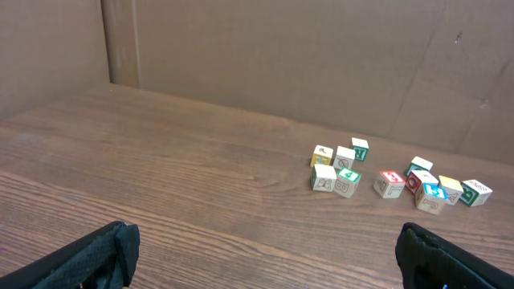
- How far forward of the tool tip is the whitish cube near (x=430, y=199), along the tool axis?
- 234 millimeters
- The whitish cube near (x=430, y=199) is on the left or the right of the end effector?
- Right
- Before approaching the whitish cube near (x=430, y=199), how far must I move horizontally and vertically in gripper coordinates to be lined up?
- 253 millimeters right, 165 millimeters down
